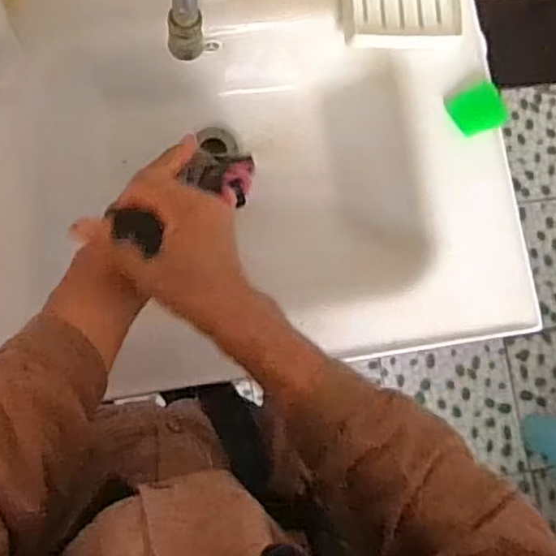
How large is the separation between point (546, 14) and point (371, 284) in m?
1.294

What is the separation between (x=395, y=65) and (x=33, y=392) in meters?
0.509

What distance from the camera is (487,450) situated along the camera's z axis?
61.77 inches

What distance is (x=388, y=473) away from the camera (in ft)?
1.386

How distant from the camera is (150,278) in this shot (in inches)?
16.70

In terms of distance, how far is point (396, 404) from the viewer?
0.446 metres

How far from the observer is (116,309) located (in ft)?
1.508

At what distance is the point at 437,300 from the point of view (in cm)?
68.8

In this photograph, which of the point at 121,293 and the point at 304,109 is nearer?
the point at 121,293

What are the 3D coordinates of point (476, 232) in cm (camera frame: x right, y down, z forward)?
(20.6, -5.4, 69.6)

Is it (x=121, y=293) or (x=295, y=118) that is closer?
(x=121, y=293)

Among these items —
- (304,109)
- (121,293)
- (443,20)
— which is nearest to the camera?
(121,293)

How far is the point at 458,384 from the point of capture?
1557mm

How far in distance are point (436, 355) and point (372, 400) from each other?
1.139 m

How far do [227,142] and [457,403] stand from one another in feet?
3.297

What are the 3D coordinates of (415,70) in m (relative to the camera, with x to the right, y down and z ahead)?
(0.148, -0.230, 0.688)

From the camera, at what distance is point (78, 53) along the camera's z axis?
0.643m

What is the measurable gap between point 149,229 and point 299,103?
0.420 m

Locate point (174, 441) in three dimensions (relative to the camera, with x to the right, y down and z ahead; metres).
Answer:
(-0.078, 0.115, 0.489)

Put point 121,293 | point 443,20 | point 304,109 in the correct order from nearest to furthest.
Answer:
point 121,293 → point 443,20 → point 304,109

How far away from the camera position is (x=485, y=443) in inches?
61.83

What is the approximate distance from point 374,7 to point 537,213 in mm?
1064

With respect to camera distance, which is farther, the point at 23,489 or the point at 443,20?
the point at 443,20
